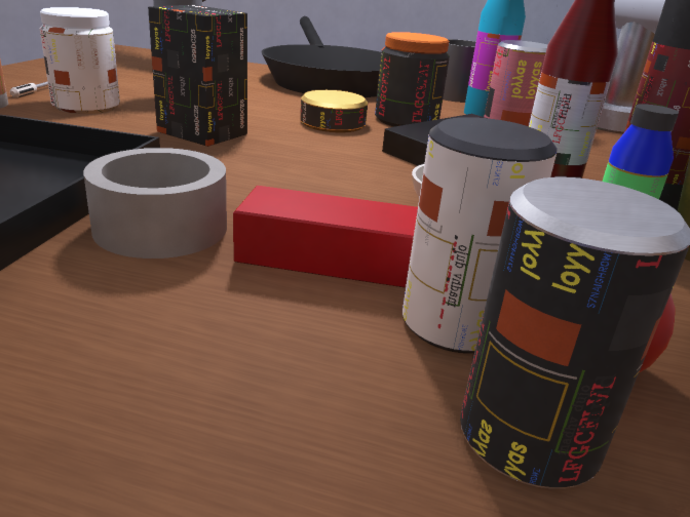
Relative to the camera, the spot at column 668, row 224 sits at a depth of 21.1 cm.
The camera sees the box at column 199, row 72 at a depth of 59.9 cm.
In the real scene, the box at column 199, row 72 and the jar at column 79, row 60 are separated by 17.8 cm, point to point.
Taking depth into account, the spot at column 232, row 69 and the spot at column 400, row 379 are 44.2 cm apart.
